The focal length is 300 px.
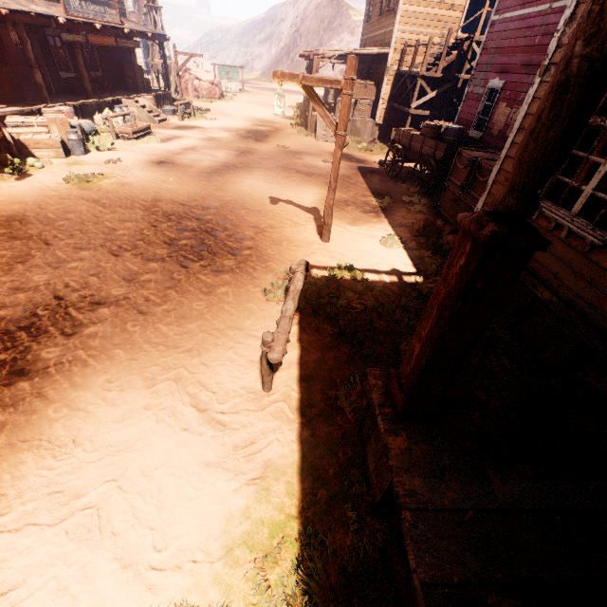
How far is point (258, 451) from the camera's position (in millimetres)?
3189

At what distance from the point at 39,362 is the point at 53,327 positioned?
644 millimetres

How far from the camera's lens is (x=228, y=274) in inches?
225

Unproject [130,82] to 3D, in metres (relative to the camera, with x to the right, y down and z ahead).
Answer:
(-9.78, -12.47, 17.16)

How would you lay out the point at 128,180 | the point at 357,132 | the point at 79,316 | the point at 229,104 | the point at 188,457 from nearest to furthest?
the point at 188,457 → the point at 79,316 → the point at 128,180 → the point at 357,132 → the point at 229,104

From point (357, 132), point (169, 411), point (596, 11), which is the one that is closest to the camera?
point (596, 11)

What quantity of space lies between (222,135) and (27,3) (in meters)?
7.83

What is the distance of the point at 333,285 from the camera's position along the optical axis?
18.9ft

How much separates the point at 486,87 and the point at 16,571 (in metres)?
15.5

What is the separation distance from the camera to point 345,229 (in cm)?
782

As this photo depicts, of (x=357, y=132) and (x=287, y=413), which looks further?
(x=357, y=132)

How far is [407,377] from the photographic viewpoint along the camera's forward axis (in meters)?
2.43

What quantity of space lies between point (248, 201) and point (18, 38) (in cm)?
1084

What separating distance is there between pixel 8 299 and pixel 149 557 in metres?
4.50

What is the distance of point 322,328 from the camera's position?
4750mm

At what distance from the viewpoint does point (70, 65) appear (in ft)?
47.5

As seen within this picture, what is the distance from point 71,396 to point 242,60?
8278cm

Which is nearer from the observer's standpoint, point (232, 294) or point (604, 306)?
point (604, 306)

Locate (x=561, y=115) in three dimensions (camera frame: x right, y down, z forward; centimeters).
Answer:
(108, -79, 127)

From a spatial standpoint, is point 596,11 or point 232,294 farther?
point 232,294

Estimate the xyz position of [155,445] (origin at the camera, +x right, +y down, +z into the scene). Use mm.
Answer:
(-1546, 1476, 3160)

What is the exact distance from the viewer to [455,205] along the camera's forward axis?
27.6ft

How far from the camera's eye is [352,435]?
3424mm
